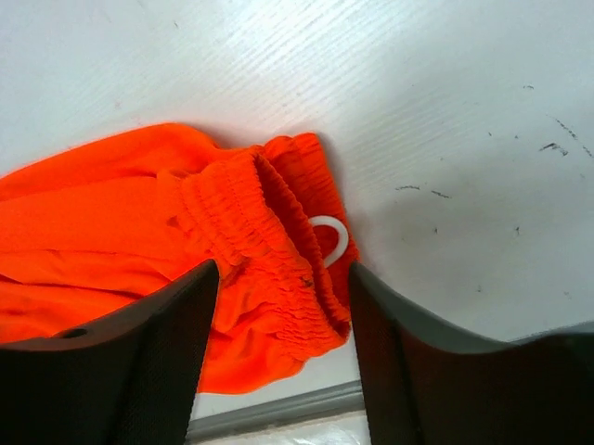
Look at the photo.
I'd like the distance from the camera to the spot at <543, 324>.
259 millimeters
Looking at this photo, what's the depth of the spot at <351, 222>?
266 millimeters
I want to know how far the spot at <88, 400> is from the camera.
62 millimeters
Tell me how far it is between the spot at <489, 66> and the spot at <264, 273>.
184 millimeters
Let me know the depth of the spot at <438, 234>.
253 millimeters
Say the depth of the spot at <489, 66>.
208 millimeters
What's the distance to the spot at <264, 273> from the camera position?
240 millimeters
